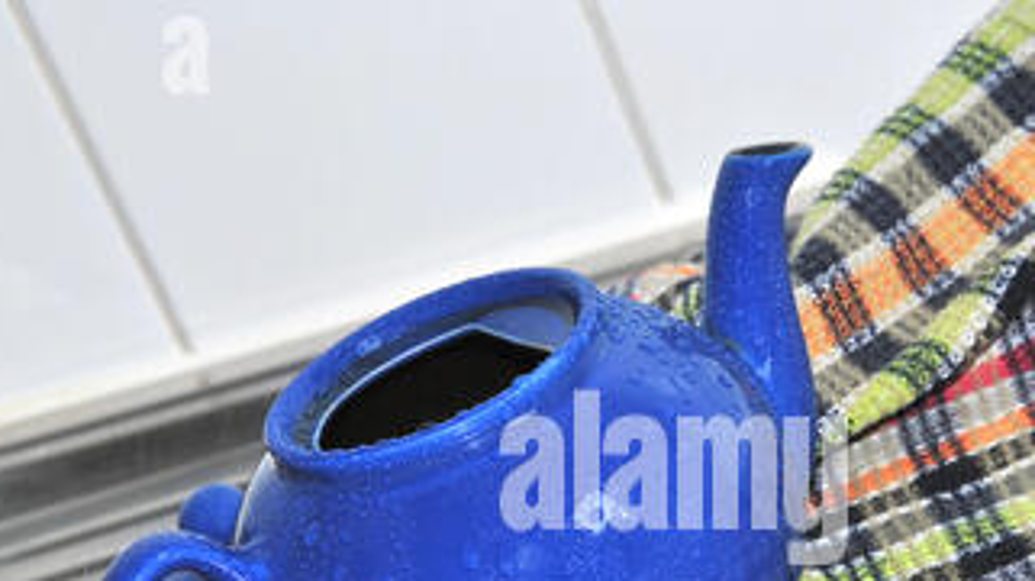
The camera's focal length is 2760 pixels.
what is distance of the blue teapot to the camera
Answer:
Its depth is about 71.5 centimeters.
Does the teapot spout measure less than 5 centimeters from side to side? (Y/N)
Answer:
Y
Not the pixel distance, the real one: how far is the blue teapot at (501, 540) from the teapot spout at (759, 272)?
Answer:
Roughly 12.4 centimeters.
